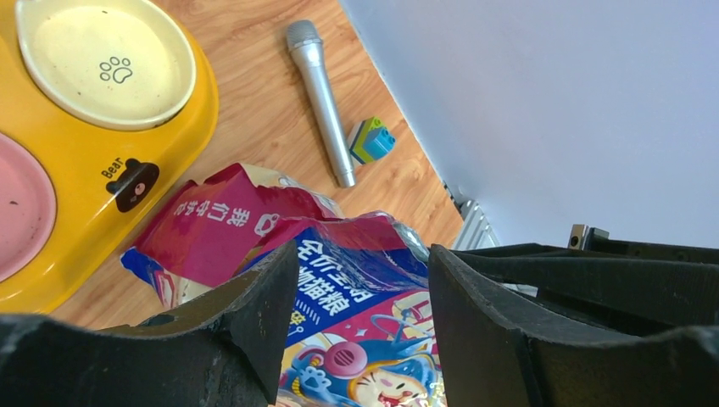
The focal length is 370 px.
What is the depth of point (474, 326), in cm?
8.7
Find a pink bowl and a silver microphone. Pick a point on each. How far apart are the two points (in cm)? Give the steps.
Pink bowl: at (28, 203), depth ≈ 28.9 cm
Silver microphone: at (303, 36), depth ≈ 48.1 cm
Difference across the image ≈ 29.1 cm
Depth difference = 48.1 - 28.9 = 19.2 cm
Straight-line distance = √(difference across the image² + depth difference²) = √(29.1² + 19.2²) = 34.9 cm
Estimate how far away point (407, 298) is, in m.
0.251
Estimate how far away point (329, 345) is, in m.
0.280
